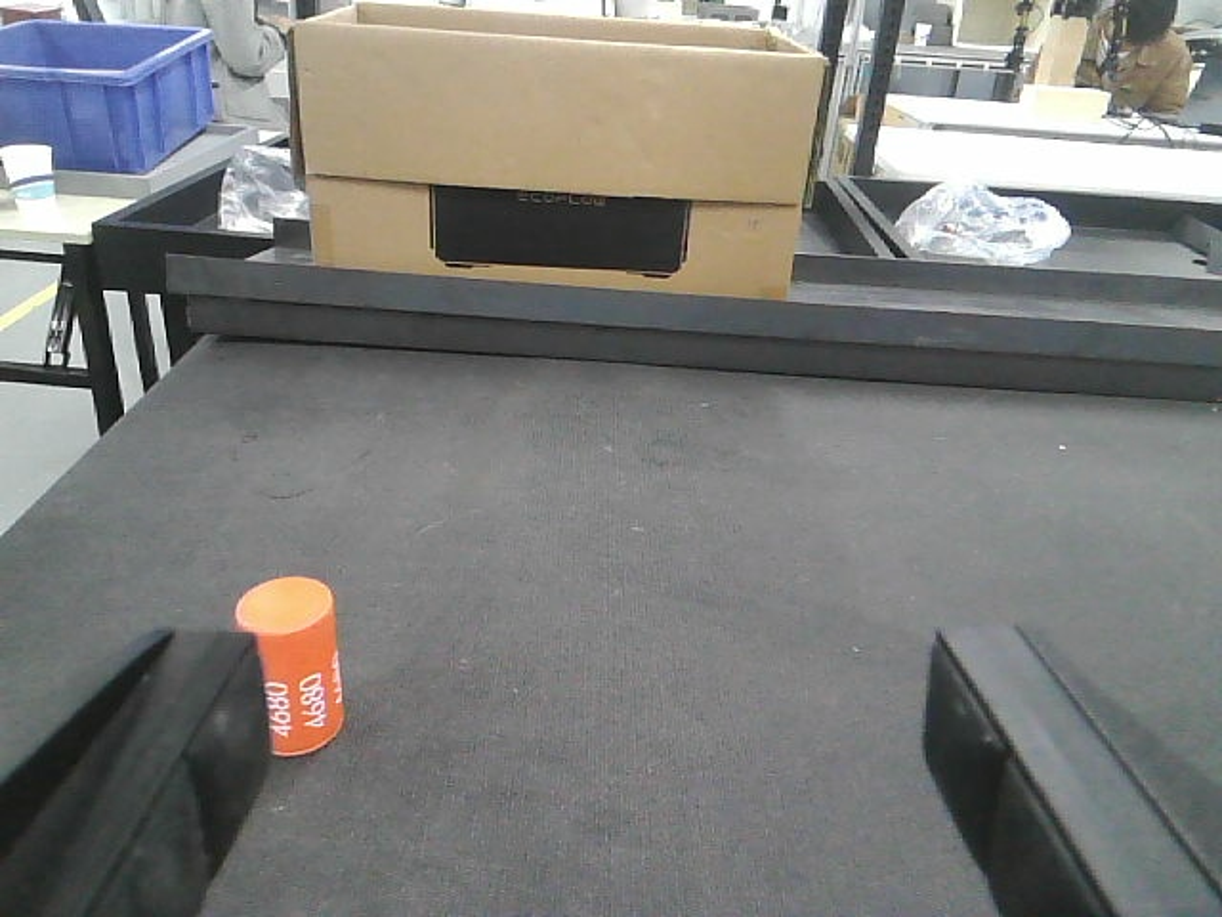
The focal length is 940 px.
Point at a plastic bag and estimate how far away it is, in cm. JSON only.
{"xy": [961, 220], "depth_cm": 164.1}
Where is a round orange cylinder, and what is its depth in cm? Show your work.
Pixel: (287, 612)
Opposite edges: (276, 579), (323, 746)
Apparent size = sqrt((323 - 276)**2 + (746 - 579)**2) = 173 px
Real size ~ 9.0 cm
Distance = focal length * real size / apparent size = 940 * 9.0 / 173 = 48.9 cm
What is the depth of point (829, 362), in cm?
93.1
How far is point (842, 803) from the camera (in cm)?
48.0
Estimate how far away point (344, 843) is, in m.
0.442
